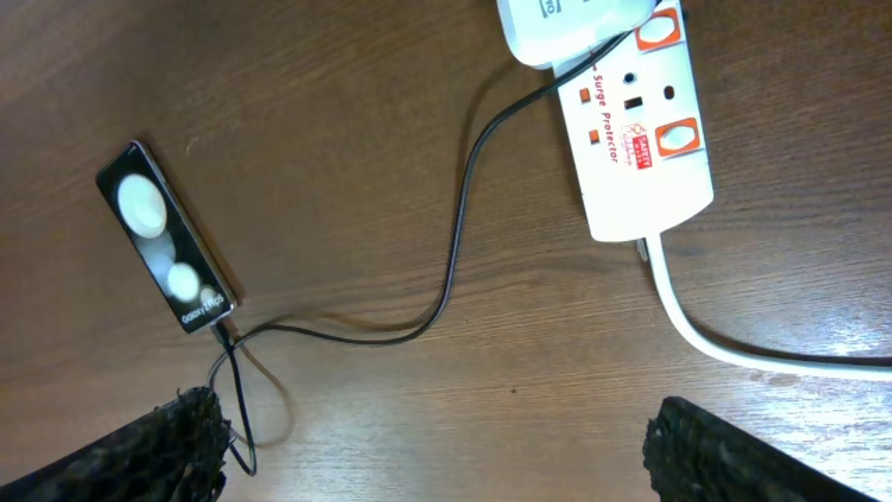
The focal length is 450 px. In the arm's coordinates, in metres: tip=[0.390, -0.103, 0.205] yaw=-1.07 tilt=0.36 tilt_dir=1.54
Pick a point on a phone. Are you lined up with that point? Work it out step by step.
Phone: pixel (134, 187)
Spot straight below the gripper: (546, 226)
Error right in the picture ≈ -0.350 m
Error up in the picture ≈ 0.012 m
Picture right, in the arm's axes = (cos(yaw), sin(yaw)) = (cos(-1.07), sin(-1.07)) = (0.480, -0.877)
Picture up, in the arm's axes = (-sin(yaw), cos(yaw)) = (0.877, 0.480)
Move = error right · picture right + error up · picture up = -0.350 · (0.480, -0.877) + 0.012 · (0.877, 0.480) = (-0.157, 0.313) m
New position = tip + move = (0.390, -0.103) + (-0.157, 0.313) = (0.233, 0.210) m
Length of the move = √((-0.157)² + 0.313²) = 0.350 m
Lined up (within 0.02 m)? 0.350 ≥ 0.02, so no
